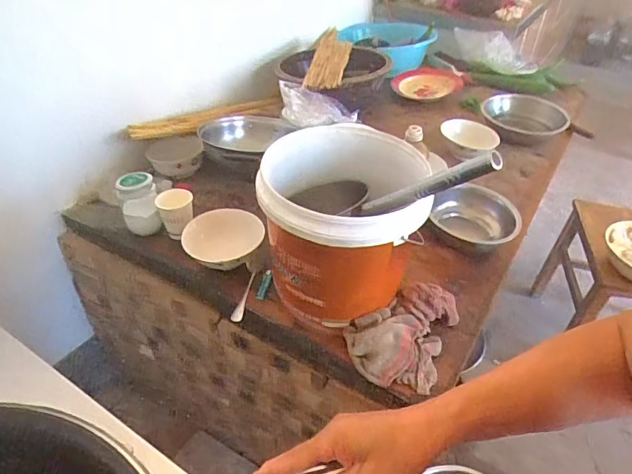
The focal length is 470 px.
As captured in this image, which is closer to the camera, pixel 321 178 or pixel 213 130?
pixel 321 178

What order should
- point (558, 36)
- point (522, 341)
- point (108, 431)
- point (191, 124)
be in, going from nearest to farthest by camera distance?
1. point (108, 431)
2. point (191, 124)
3. point (522, 341)
4. point (558, 36)

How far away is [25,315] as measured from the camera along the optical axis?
1.198 meters

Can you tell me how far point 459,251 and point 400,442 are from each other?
0.628 meters

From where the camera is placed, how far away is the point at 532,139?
1.233 meters

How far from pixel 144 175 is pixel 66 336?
603mm

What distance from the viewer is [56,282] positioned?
118.6cm

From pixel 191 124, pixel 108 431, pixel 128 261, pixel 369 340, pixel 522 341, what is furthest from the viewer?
pixel 522 341

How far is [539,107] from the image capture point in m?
1.330

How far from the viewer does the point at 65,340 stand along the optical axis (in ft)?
4.194

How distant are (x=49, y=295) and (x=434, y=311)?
97.2cm

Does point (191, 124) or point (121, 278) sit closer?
point (121, 278)

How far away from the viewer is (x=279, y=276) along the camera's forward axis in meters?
0.782

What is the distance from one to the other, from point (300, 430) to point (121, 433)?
471mm

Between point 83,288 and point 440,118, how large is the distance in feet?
3.641

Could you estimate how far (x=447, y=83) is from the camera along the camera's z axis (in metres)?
1.466

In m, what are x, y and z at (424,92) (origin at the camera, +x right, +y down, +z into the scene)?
(0.357, -0.475, 1.541)

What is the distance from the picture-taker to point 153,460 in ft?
1.776

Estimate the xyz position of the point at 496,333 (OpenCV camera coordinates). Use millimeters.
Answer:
(633, 338, 1637)

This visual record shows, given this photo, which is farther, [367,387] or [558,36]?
[558,36]

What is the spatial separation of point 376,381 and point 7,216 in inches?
36.09

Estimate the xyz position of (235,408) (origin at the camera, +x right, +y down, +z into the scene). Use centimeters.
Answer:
(-19.0, 40.3, 109.8)

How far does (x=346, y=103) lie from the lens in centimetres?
135.4
